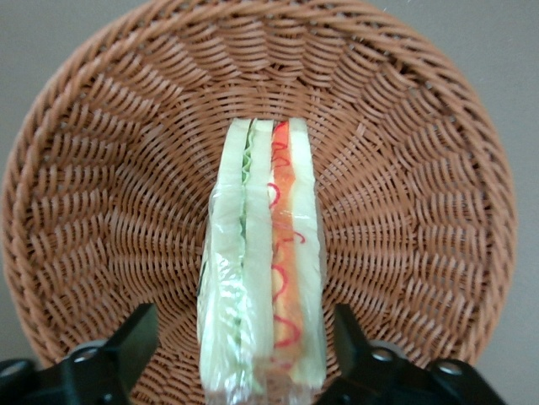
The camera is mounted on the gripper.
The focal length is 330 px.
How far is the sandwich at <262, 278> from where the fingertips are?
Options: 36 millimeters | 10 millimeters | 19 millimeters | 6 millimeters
36 millimeters
